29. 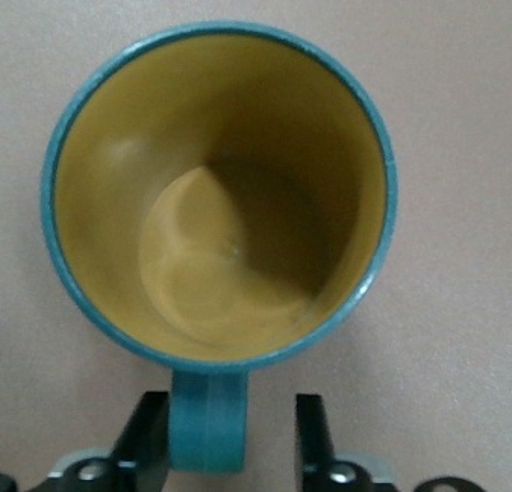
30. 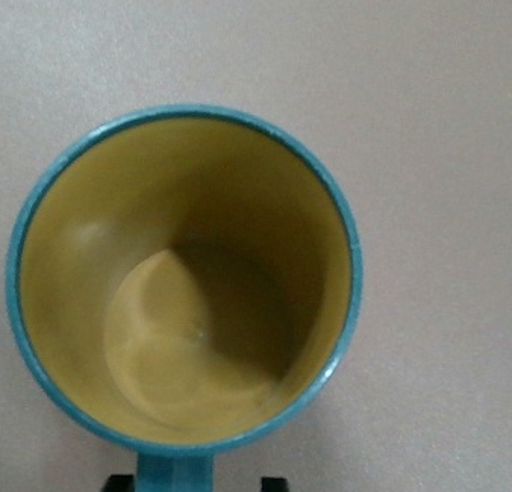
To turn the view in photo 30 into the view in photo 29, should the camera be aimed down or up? down
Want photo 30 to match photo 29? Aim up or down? down
